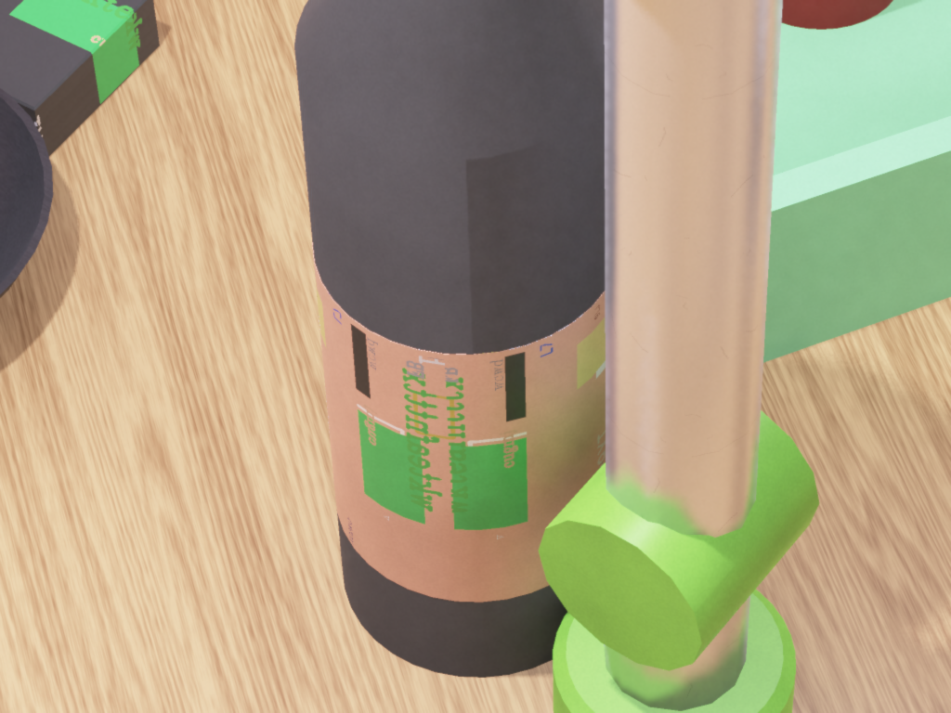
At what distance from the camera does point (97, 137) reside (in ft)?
3.81

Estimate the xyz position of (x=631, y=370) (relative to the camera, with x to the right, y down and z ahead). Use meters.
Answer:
(0.041, 0.004, 0.846)

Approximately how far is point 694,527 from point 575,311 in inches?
2.67

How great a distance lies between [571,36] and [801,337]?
0.911 ft

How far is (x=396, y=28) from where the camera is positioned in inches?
32.30

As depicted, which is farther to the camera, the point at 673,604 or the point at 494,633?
the point at 494,633

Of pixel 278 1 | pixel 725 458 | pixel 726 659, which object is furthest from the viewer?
pixel 278 1

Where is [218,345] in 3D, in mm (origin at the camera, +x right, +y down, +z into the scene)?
(-87, -4, 1097)

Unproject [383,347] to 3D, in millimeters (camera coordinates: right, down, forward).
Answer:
(-26, -2, 896)

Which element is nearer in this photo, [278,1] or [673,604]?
[673,604]

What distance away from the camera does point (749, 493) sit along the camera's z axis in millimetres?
894

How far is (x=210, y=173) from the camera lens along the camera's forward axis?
115.0cm

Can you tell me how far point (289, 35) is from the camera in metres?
1.19

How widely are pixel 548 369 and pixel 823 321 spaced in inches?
8.11

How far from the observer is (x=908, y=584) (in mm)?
1025

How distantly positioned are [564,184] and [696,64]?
0.338 feet

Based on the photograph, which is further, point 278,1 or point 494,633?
point 278,1

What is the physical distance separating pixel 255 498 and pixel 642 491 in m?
0.21

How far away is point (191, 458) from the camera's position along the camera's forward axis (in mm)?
1065

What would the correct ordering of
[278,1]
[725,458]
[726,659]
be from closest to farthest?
[725,458], [726,659], [278,1]

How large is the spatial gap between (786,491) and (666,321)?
4.16 inches

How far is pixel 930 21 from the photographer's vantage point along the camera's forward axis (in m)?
1.19

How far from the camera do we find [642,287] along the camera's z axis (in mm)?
818
